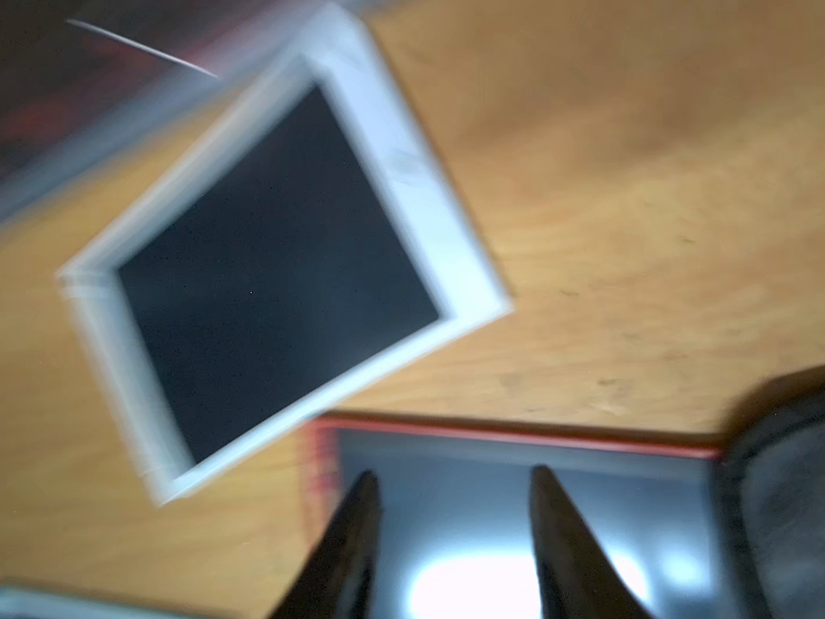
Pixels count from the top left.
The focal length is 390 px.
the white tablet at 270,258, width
around 16.2 centimeters
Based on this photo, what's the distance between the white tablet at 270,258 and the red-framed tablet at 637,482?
around 20.5 centimeters
